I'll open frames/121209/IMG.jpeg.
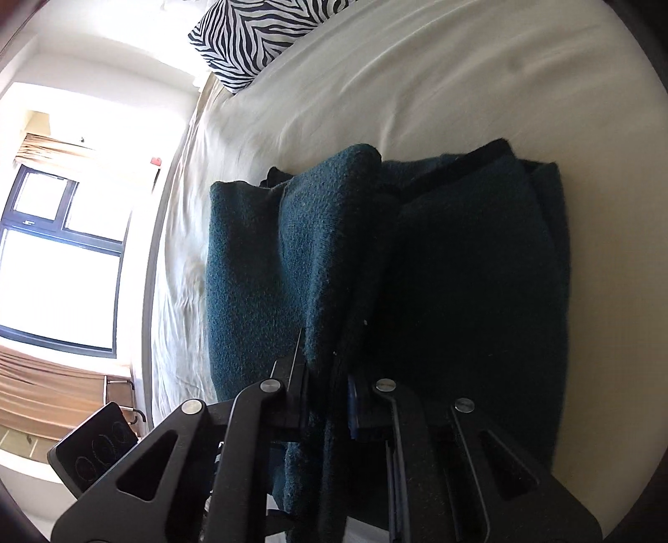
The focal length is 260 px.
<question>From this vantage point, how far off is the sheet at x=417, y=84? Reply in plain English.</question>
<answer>In camera coordinates, the sheet at x=417, y=84 has a depth of 0.175 meters.</answer>
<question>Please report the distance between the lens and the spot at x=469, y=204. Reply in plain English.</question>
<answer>The depth of the spot at x=469, y=204 is 0.125 meters.</answer>
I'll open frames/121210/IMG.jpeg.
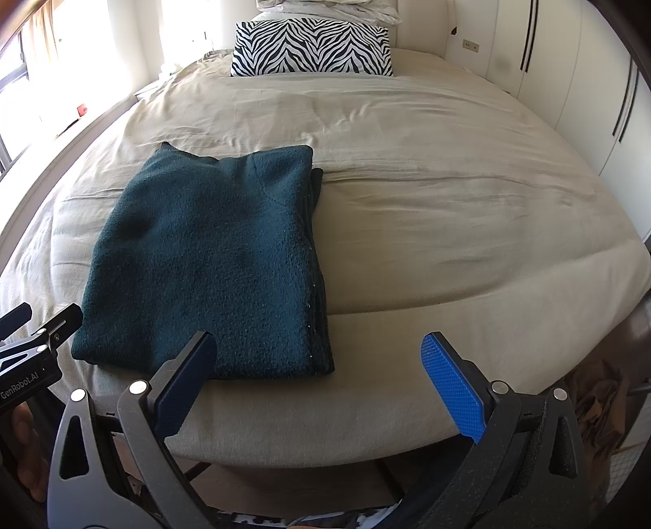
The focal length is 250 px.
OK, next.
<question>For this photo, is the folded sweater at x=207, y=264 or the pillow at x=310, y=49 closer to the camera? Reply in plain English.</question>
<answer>Of the folded sweater at x=207, y=264 and the pillow at x=310, y=49, the camera is closer to the folded sweater.</answer>
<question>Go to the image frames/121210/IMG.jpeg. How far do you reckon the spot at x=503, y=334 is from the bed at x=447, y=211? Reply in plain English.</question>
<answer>The direct distance between the spot at x=503, y=334 and the bed at x=447, y=211 works out to 0.172 meters.</answer>
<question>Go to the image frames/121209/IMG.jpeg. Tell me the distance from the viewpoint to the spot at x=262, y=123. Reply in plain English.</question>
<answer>The scene depth at the spot at x=262, y=123 is 0.371 meters.</answer>
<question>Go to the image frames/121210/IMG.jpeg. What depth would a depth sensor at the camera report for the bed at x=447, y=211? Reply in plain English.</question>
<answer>The picture puts the bed at x=447, y=211 at a depth of 0.293 meters.</answer>
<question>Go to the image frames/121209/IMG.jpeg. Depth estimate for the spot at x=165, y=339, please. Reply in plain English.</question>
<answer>The estimated depth of the spot at x=165, y=339 from the camera is 0.538 meters.</answer>
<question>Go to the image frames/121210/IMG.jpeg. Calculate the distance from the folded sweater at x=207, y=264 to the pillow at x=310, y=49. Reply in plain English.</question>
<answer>The vector from the folded sweater at x=207, y=264 to the pillow at x=310, y=49 has a length of 0.924 meters.</answer>
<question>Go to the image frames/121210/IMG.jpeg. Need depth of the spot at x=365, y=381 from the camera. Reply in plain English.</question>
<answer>The distance between the lens and the spot at x=365, y=381 is 0.178 meters.</answer>
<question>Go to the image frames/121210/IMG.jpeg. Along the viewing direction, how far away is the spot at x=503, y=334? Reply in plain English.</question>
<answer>The spot at x=503, y=334 is at a depth of 0.195 meters.</answer>
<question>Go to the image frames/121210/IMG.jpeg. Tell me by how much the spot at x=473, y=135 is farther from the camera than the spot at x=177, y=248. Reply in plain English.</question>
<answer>The camera's distance to the spot at x=473, y=135 is greater than its distance to the spot at x=177, y=248 by 0.239 meters.</answer>
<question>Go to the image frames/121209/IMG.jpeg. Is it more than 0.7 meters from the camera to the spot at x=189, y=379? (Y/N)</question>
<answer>N</answer>
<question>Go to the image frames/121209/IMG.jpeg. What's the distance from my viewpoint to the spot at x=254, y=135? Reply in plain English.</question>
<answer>Along the camera's viewing axis, the spot at x=254, y=135 is 0.380 meters out.</answer>
